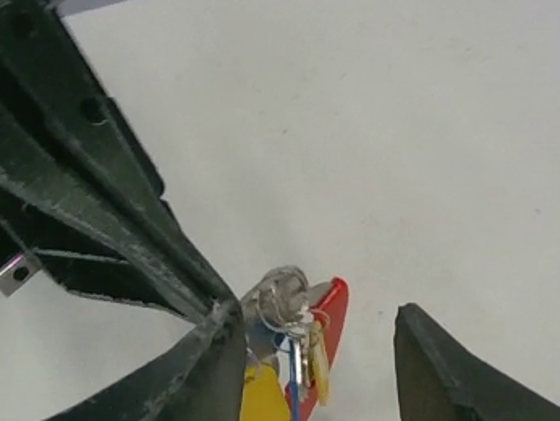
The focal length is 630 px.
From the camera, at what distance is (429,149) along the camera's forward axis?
1.629 feet

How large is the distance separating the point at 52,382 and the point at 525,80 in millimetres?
449

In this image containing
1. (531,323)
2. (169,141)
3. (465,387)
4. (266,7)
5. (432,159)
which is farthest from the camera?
(266,7)

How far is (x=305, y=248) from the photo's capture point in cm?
43.5

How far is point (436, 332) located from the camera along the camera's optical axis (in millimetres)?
120

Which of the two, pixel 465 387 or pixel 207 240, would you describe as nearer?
pixel 465 387

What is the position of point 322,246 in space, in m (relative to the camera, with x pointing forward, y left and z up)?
(0.434, -0.030, -0.025)

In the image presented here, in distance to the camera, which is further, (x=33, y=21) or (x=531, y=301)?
(x=531, y=301)

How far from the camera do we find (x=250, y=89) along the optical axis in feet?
1.883

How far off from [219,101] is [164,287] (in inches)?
14.88

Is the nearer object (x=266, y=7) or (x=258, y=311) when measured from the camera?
(x=258, y=311)

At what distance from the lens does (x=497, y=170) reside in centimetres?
47.3

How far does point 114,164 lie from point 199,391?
0.132 metres

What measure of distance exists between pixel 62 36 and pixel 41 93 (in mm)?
20

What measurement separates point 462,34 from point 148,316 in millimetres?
410

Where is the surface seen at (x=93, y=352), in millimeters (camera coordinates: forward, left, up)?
(391, 114, -87)

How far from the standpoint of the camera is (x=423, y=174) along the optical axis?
0.477 m

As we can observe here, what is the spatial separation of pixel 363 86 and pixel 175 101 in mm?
167

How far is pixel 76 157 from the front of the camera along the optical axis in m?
0.210

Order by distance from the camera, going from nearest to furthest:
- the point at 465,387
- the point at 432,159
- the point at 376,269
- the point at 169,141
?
the point at 465,387
the point at 376,269
the point at 432,159
the point at 169,141

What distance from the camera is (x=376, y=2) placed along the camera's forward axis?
2.192 feet

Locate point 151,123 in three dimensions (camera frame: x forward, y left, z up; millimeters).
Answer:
(551, 109, 73)

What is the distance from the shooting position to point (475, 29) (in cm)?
61.5
